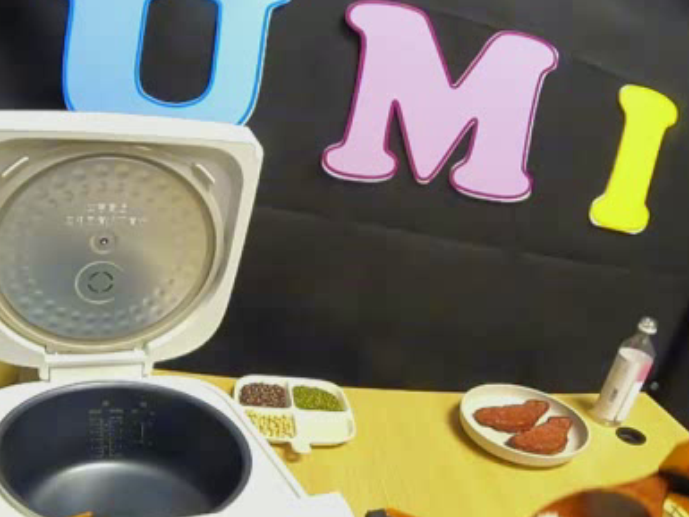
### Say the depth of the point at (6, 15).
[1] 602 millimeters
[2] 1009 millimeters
[1] 602 millimeters

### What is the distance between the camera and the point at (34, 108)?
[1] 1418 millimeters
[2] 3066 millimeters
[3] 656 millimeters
[3] 656 millimeters

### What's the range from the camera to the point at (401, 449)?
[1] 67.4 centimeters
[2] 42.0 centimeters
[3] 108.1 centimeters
[1] 67.4 centimeters

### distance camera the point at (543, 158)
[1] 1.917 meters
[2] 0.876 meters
[2] 0.876 meters

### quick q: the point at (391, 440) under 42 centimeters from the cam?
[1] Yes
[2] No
[2] No

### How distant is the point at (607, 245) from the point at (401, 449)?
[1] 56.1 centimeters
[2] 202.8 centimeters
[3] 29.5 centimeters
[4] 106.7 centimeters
[1] 56.1 centimeters

